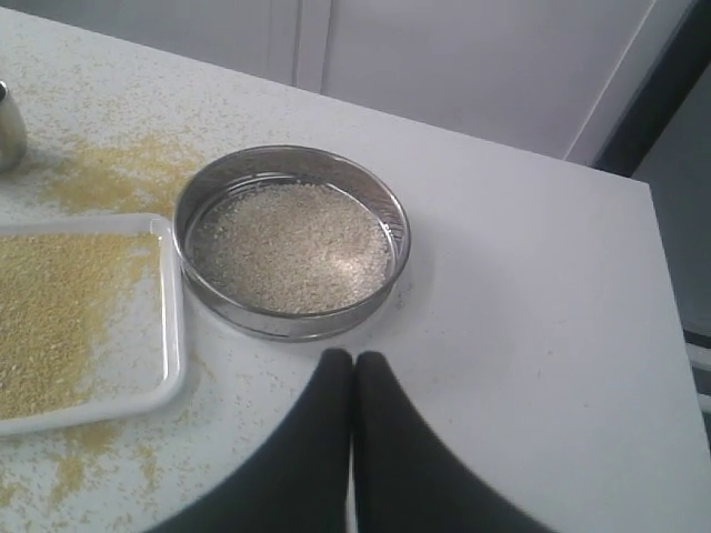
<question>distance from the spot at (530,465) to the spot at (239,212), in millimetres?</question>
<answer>335 mm</answer>
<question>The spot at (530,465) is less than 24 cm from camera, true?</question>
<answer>No</answer>
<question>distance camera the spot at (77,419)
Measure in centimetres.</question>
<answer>38.5 cm</answer>
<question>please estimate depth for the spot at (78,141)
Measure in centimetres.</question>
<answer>57.2 cm</answer>
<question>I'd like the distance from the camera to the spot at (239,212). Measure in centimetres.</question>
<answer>53.2 cm</answer>
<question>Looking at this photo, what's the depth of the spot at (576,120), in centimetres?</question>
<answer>109.9 cm</answer>
